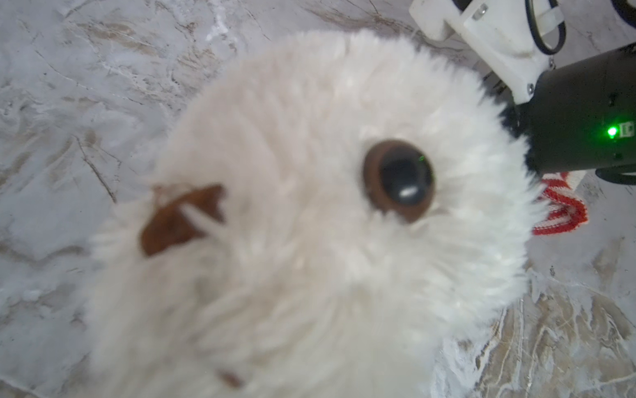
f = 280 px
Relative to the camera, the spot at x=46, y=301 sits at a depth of 17.8 centimeters.
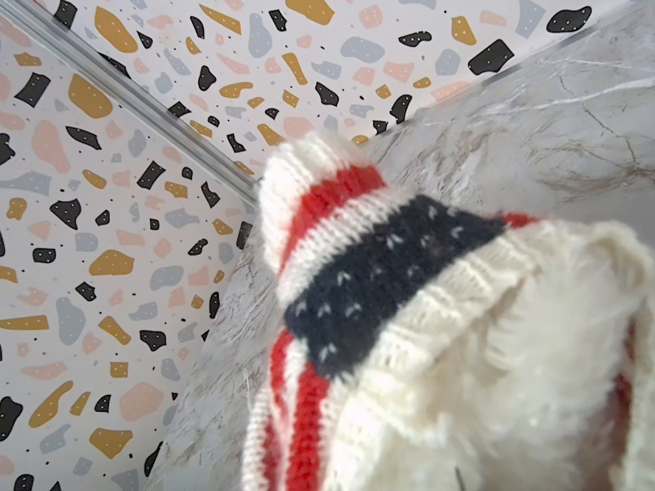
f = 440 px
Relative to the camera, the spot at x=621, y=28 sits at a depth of 41.9 centimeters.
